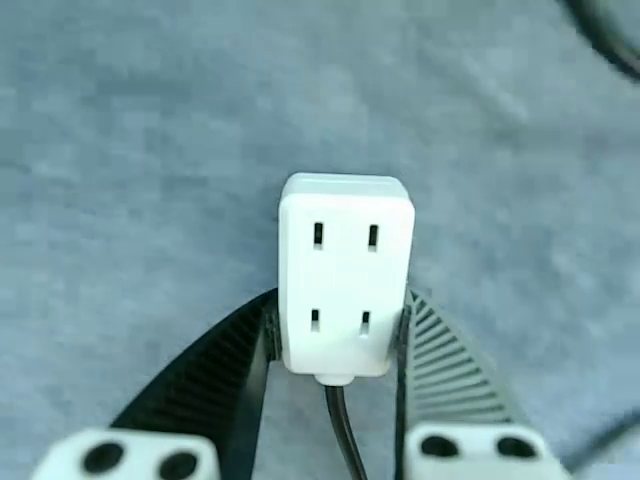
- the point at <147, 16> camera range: 4 inches
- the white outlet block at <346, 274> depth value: 4 inches
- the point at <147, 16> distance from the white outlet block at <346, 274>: 3 inches
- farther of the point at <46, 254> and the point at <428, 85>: the point at <46, 254>
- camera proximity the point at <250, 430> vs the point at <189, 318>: the point at <250, 430>
